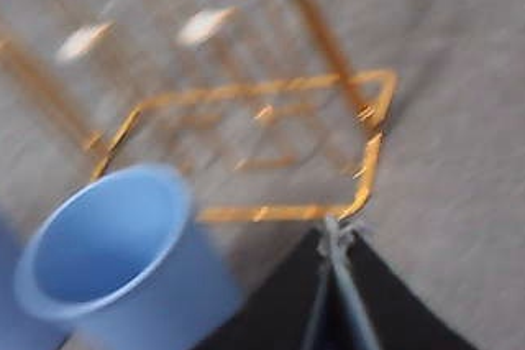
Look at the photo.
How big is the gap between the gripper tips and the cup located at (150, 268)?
20.7 centimeters

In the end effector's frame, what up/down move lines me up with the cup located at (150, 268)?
down by 11.0 centimeters

